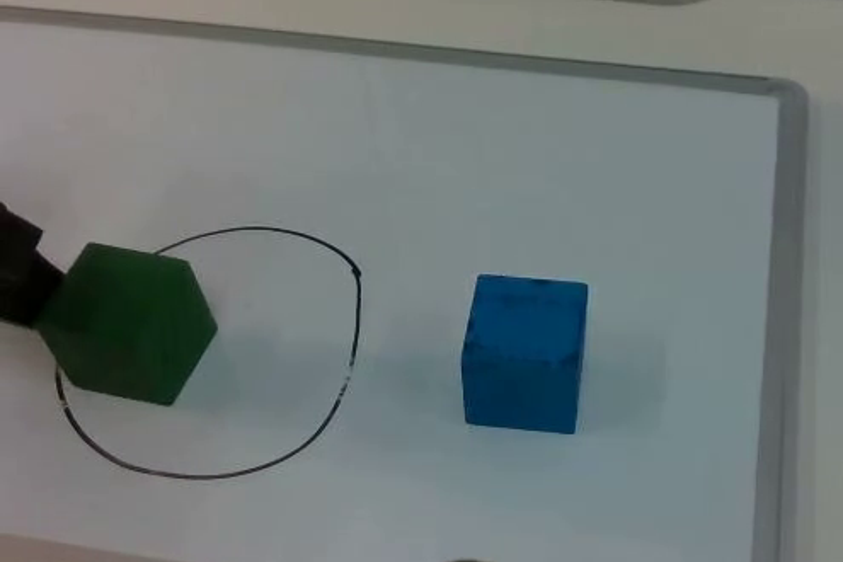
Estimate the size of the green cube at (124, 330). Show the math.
Real size ≈ 7.3 cm
Edge pixels: (89, 390), (169, 258)
Size in pixels = √((169 - 89)² + (390 - 258)²) = 154 px
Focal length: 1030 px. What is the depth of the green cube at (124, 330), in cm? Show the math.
Distance = focal length · real size / size in pixels = 1030 · 7.3 / 154 = 48.8 cm
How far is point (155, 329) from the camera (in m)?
0.45
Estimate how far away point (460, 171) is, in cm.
59.2
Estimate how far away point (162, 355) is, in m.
0.46
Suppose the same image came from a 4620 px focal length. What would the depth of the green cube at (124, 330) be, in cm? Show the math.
Distance = focal length · real size / size in pixels = 4620 · 7.3 / 154 = 219.0 cm
